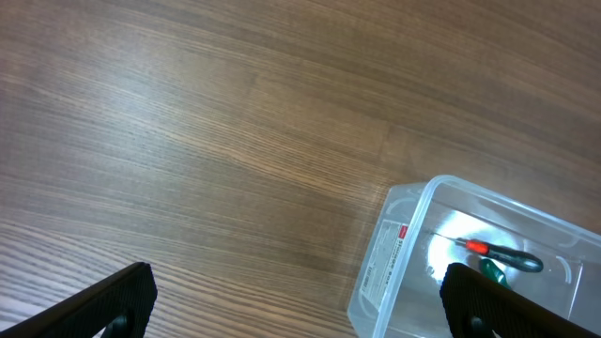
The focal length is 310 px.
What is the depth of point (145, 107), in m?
0.316
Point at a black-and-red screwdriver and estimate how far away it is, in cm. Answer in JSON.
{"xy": [520, 259], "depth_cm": 35.3}
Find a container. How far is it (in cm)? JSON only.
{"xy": [447, 207], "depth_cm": 36.5}
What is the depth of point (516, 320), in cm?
6.4
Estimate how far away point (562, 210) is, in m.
0.390
